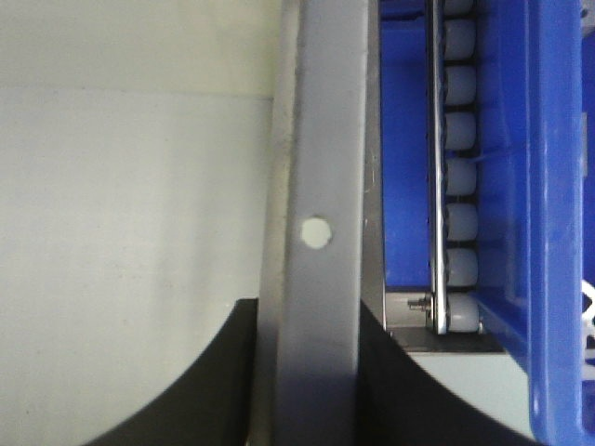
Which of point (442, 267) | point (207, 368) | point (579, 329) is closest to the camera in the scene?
point (207, 368)

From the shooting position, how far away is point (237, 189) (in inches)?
11.87

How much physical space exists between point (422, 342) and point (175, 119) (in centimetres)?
24.6

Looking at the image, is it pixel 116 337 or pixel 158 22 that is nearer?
pixel 158 22

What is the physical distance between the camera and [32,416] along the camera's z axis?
0.300 m

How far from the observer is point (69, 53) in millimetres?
265

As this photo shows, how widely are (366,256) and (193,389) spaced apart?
9.44 inches

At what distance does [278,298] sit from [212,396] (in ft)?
0.062

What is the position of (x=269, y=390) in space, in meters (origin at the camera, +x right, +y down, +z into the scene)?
(-0.004, 0.031, 0.078)

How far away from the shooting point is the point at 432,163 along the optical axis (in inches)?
13.67

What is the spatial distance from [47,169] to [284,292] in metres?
0.277

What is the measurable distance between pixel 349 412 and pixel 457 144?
0.326m

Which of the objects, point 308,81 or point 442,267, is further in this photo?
point 442,267

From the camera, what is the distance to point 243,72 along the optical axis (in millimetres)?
271

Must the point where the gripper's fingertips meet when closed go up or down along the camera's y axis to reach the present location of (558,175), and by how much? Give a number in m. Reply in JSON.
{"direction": "up", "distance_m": 0.044}

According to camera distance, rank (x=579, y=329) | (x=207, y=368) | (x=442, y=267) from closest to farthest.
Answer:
(x=207, y=368), (x=579, y=329), (x=442, y=267)

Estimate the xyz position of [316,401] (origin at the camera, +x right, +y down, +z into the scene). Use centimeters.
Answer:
(0.3, 3.3, 7.9)

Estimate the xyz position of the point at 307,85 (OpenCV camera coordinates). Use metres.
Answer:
(0.002, -0.023, 0.085)

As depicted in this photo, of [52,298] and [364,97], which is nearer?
[364,97]

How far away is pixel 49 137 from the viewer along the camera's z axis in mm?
308

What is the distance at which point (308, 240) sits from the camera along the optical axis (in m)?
0.083

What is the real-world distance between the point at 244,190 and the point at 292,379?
0.755ft

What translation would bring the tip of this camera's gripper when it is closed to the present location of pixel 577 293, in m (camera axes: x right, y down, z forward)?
(0.118, 0.006, 0.077)

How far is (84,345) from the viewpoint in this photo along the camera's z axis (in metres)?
0.296

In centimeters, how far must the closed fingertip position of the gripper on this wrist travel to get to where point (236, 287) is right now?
19.6

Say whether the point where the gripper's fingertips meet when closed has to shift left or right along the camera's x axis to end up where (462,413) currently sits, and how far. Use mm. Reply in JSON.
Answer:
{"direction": "right", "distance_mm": 23}

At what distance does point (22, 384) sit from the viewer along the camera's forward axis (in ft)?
0.977
